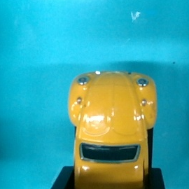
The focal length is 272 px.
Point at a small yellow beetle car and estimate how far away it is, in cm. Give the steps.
Location: (110, 160)
Edges: (74, 159), (150, 159)
Size in pixels = 150 - 74 = 76 px
Actual size ~ 3.9 cm
Distance from the camera = focal length * actual size / size in pixels = 272 * 3.9 / 76 = 14.0 cm
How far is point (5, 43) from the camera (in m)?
0.200
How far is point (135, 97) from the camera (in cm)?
14.0
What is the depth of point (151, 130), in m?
0.155
